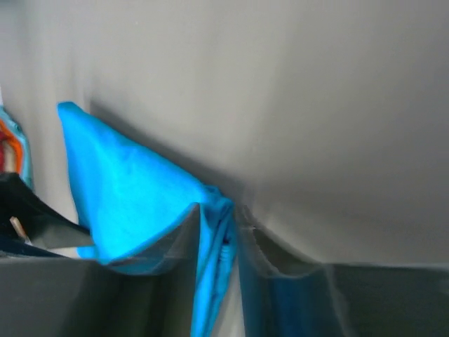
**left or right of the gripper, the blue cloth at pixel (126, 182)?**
Confirmed: left.

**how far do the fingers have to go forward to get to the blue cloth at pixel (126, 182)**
4.3 centimetres from the fingertips.

